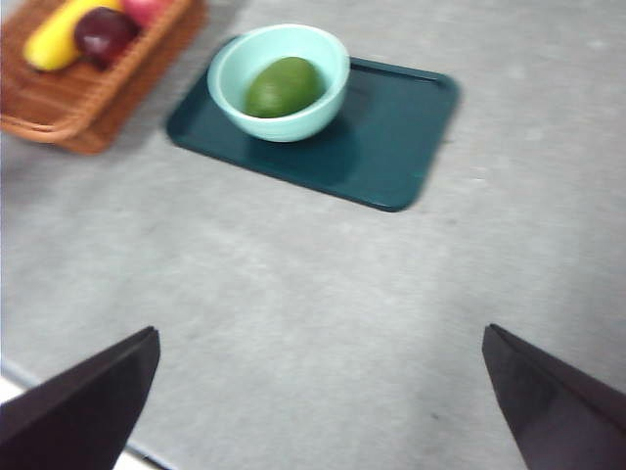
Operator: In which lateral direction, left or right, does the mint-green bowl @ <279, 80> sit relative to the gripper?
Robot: left
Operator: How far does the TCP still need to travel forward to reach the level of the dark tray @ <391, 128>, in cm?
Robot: ~32.1 centimetres
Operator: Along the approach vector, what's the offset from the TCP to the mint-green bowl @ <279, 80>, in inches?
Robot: ~12.2 inches
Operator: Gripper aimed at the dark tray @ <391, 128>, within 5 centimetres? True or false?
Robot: false
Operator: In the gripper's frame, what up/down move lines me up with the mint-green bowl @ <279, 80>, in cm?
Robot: up 5.7 centimetres
